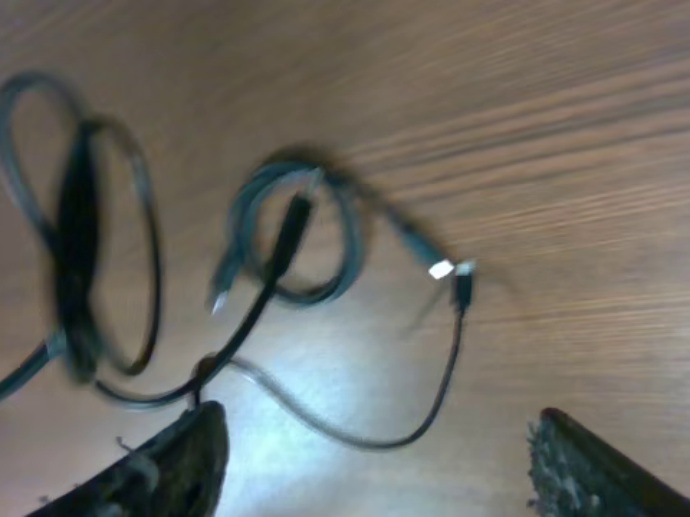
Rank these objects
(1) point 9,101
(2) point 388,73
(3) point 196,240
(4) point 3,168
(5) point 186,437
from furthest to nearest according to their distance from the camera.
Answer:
(4) point 3,168 > (1) point 9,101 > (3) point 196,240 > (2) point 388,73 > (5) point 186,437

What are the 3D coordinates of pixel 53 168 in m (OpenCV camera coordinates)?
(-0.228, -0.071, 0.386)

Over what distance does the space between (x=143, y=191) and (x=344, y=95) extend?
0.176 metres

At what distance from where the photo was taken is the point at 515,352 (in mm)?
238

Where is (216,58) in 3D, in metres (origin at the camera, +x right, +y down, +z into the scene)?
(-0.075, -0.119, 0.283)

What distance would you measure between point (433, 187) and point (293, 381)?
0.166m

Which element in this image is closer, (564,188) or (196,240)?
(564,188)

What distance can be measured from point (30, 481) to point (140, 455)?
0.633m

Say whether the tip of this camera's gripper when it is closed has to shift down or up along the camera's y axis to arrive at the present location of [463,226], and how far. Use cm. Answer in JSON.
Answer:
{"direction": "up", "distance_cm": 5.1}

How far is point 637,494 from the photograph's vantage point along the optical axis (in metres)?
0.057

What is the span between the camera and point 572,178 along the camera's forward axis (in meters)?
0.203

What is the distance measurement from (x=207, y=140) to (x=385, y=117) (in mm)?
124

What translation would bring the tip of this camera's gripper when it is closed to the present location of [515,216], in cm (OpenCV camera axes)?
(7.5, -5.5, 12.5)

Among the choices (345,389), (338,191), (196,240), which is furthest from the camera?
(196,240)

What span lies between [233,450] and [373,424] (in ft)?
0.446

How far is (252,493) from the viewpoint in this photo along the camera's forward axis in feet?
1.231

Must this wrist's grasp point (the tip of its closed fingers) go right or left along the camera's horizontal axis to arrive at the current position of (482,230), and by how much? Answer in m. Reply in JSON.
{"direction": "right", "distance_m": 0.061}

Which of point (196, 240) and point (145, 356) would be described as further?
point (145, 356)

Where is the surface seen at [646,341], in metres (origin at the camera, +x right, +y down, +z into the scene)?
(0.140, 0.038, 0.205)

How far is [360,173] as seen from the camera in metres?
0.255

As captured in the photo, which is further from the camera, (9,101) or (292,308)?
(9,101)

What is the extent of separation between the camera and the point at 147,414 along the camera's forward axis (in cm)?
41.5

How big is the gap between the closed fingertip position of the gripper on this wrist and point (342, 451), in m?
0.241

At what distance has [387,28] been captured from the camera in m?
0.228

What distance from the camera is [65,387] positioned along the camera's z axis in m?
0.468

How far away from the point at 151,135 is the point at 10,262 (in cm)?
23.6

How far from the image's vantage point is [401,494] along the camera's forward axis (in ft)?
0.987
